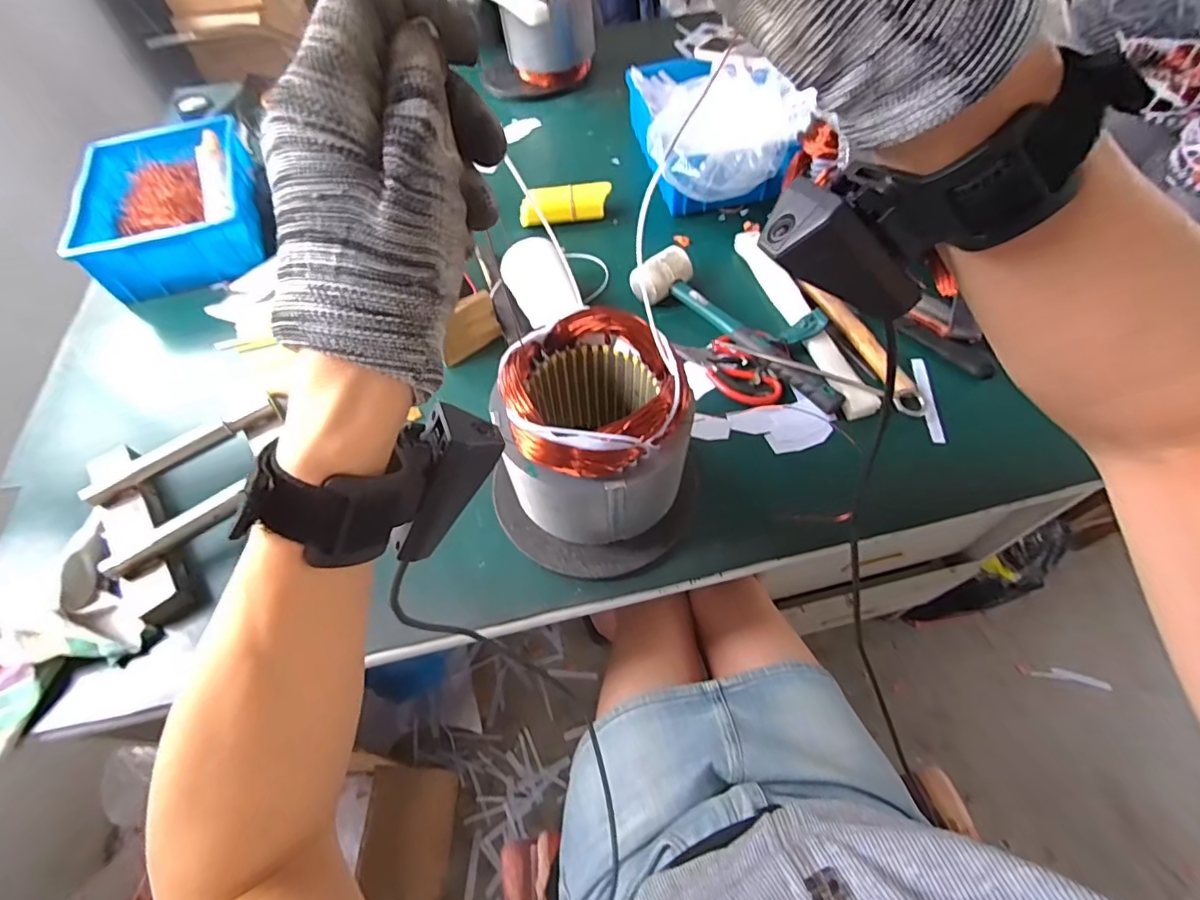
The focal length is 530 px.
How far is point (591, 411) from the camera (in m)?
0.367
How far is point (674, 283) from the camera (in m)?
0.577
